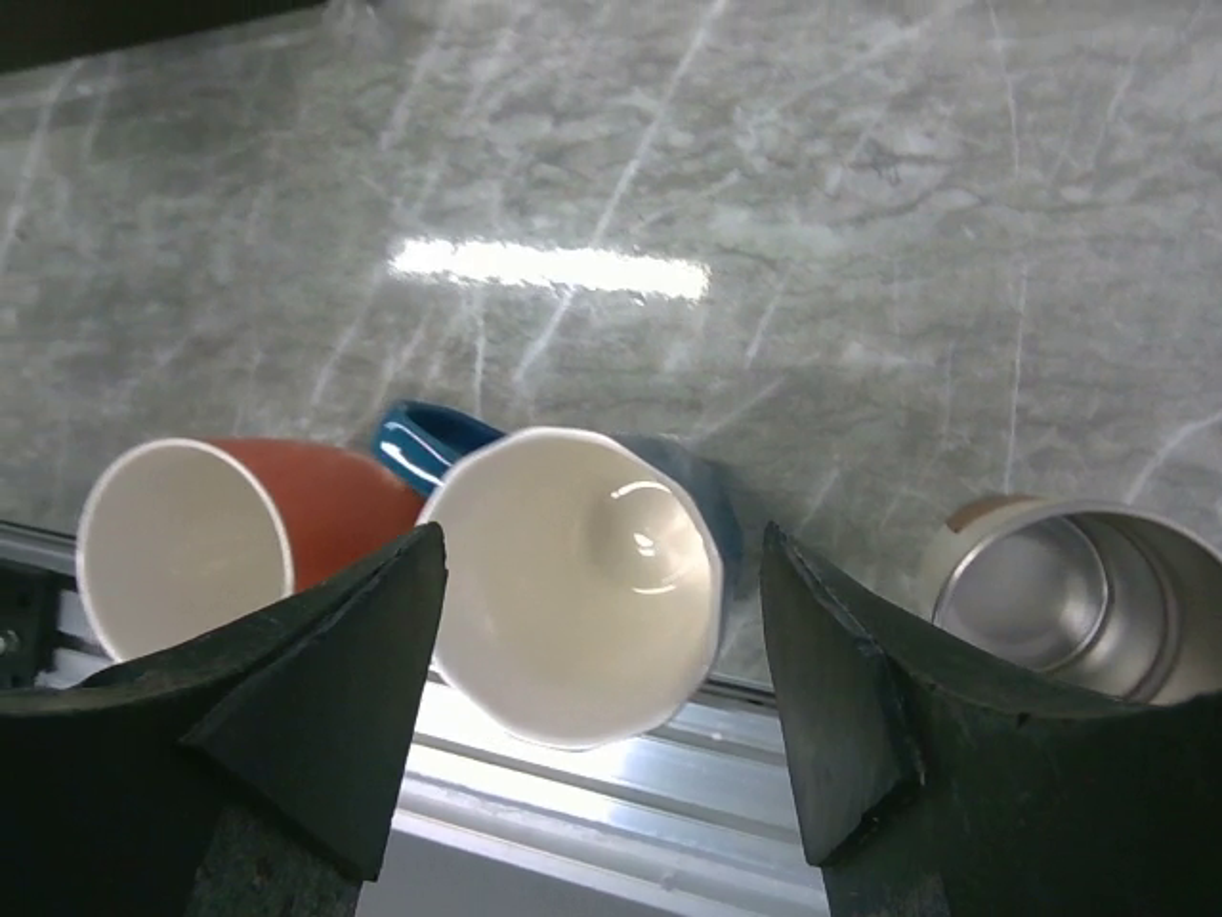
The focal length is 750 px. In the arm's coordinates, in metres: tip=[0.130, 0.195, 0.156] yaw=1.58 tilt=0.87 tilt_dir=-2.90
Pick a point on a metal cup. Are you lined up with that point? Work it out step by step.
Metal cup: at (1093, 593)
Where the gripper would land, going straight down: (718, 489)
Error right in the image ≈ 0.132 m
Error up in the image ≈ -0.034 m
Image right, in the arm's axes = (cos(yaw), sin(yaw)) = (cos(1.58), sin(1.58)) = (-0.009, 1.000)
Image up, in the arm's axes = (-sin(yaw), cos(yaw)) = (-1.000, -0.009)
Move = error right · image right + error up · image up = 0.132 · (-0.009, 1.000) + (-0.034) · (-1.000, -0.009) = (0.033, 0.132) m
Goal = tip + move = (0.130, 0.195) + (0.033, 0.132) = (0.163, 0.327) m
Length of the move = √(0.033² + 0.132²) = 0.136 m
Lined up (within 0.02 m)? 0.136 ≥ 0.02, so no
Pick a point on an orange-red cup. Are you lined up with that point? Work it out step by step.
Orange-red cup: at (201, 530)
Where the gripper would land, going straight down: (718, 489)
Error right in the image ≈ -0.182 m
Error up in the image ≈ -0.013 m
Image right, in the arm's axes = (cos(yaw), sin(yaw)) = (cos(1.58), sin(1.58)) = (-0.009, 1.000)
Image up, in the arm's axes = (-sin(yaw), cos(yaw)) = (-1.000, -0.009)
Move = error right · image right + error up · image up = -0.182 · (-0.009, 1.000) + (-0.013) · (-1.000, -0.009) = (0.015, -0.182) m
Goal = tip + move = (0.130, 0.195) + (0.015, -0.182) = (0.145, 0.013) m
Length of the move = √(0.015² + (-0.182)²) = 0.183 m
Lined up (within 0.02 m)? 0.183 ≥ 0.02, so no
